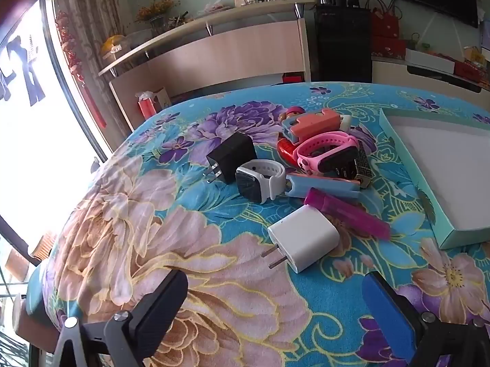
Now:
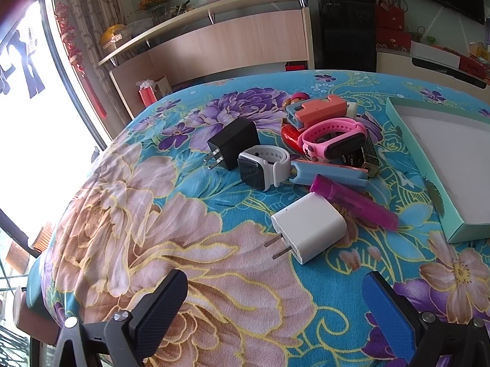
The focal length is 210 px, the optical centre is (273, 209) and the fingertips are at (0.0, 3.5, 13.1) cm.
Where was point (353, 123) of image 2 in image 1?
[346, 137]
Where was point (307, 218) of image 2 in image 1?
[302, 229]
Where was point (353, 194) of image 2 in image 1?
[346, 206]
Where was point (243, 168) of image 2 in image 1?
[241, 181]
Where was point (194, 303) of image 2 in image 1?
[195, 311]
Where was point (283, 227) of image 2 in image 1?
[279, 238]
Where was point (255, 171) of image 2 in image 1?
[252, 184]
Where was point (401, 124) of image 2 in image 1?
[394, 134]
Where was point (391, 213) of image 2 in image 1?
[383, 222]
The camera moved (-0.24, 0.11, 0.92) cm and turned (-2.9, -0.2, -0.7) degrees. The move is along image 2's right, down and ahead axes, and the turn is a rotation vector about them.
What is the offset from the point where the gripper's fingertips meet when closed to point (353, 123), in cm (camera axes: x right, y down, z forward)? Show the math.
Same point in image 1: (346, 137)
Lens distortion: too large to triangulate
Estimated depth ~ 18.4 cm
Right of the camera ~ 7.9 cm
Down from the camera ~ -8.5 cm
Offset = (right, down, depth) - fingertips = (7.9, -8.5, 18.4) - (0.0, 3.5, 13.1) = (7.9, -12.0, 5.3) cm
Between the fingers? no
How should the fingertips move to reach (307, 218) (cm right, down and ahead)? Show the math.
Same point in image 1: (302, 229)
Lens distortion: small
Without the rotation = (302, 229) rotated by (2.9, 0.2, 0.7) degrees = (302, 219)
Shift in x = 302 - 307 = -5 px, too small to triangulate
Estimated depth ~ 15.1 cm
Right of the camera = (x - centre x) * depth / focal length = (307 - 273) * 15.1 / 210 = 2.4 cm
Down from the camera = (y - centre y) * depth / focal length = (218 - 209) * 15.1 / 210 = 0.6 cm
Offset = (right, down, depth) - fingertips = (2.4, 0.6, 15.1) - (0.0, 3.5, 13.1) = (2.4, -2.9, 2.0) cm
Between the fingers? no
